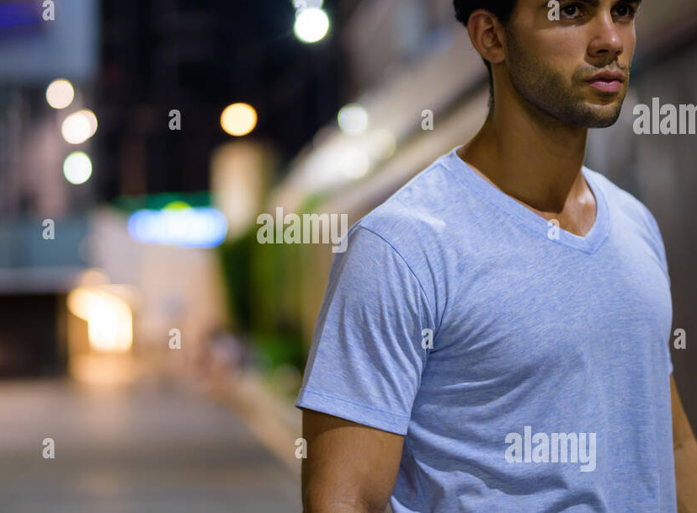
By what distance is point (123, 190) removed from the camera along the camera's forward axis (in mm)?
33427

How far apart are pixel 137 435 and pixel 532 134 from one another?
11.2 meters

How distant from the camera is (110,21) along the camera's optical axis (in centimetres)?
3346

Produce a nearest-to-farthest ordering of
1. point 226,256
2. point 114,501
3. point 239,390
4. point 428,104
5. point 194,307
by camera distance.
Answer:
point 114,501 < point 428,104 < point 239,390 < point 226,256 < point 194,307

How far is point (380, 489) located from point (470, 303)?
278mm

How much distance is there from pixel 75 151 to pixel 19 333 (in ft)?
21.9

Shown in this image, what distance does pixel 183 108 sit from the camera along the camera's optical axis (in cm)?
3033

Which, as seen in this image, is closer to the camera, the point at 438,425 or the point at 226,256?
the point at 438,425

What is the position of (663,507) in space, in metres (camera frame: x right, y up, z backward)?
(0.47, -0.38, -1.44)

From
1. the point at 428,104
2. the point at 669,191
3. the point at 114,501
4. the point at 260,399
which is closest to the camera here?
the point at 669,191

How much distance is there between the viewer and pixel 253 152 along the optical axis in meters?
30.0

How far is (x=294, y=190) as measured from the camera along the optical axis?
21.0 metres

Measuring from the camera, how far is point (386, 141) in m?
11.4

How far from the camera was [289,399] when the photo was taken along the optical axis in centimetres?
1329

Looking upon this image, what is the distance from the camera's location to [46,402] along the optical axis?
18808 mm

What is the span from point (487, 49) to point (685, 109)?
359 centimetres

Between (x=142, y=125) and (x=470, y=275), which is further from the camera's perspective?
(x=142, y=125)

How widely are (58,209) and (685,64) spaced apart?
93.4ft

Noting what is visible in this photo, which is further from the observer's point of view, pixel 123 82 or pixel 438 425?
pixel 123 82

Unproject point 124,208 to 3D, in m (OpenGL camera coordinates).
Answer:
(-7.91, 1.69, -32.89)

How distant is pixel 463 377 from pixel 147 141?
33301 mm

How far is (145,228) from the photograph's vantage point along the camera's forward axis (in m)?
32.6

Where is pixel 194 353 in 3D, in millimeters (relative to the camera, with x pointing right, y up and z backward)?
(-4378, -2758, -26626)
